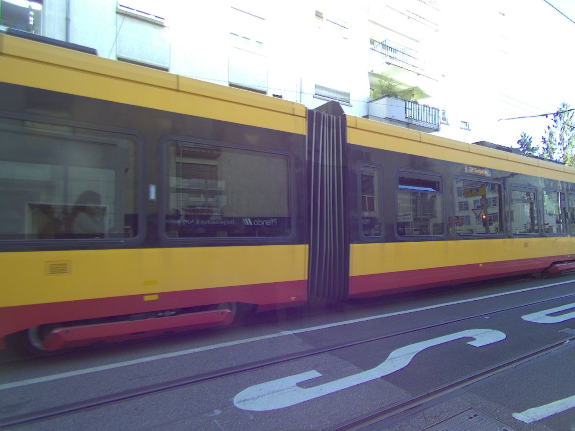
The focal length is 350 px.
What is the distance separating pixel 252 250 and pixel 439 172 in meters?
4.39

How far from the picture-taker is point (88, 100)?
397cm

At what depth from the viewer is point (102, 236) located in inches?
158

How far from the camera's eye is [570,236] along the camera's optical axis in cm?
1039

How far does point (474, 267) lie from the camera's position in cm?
764

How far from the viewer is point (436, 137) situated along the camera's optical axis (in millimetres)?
7078

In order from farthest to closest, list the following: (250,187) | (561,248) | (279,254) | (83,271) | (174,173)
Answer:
1. (561,248)
2. (250,187)
3. (279,254)
4. (174,173)
5. (83,271)

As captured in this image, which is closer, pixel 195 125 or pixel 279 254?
pixel 195 125

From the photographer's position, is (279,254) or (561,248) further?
(561,248)

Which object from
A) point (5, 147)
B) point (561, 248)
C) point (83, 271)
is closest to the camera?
point (83, 271)

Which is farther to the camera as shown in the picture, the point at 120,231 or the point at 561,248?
the point at 561,248

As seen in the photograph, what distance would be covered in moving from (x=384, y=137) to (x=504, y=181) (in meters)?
4.28

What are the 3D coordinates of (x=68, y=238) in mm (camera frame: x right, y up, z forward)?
(-2260, -231, 3827)

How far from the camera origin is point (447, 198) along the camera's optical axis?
7.35 metres

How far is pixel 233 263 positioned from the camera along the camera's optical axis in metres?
4.74

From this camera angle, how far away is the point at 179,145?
14.5 ft

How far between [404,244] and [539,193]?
19.1ft

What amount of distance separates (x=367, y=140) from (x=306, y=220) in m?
1.79

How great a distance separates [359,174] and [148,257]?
3584 millimetres

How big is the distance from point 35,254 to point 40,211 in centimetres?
42

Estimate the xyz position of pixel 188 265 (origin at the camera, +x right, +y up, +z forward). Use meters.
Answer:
(-1.21, -0.59, 4.45)

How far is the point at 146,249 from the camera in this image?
419 centimetres

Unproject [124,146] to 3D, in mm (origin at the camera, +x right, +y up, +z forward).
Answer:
(-2715, 1102, 6113)
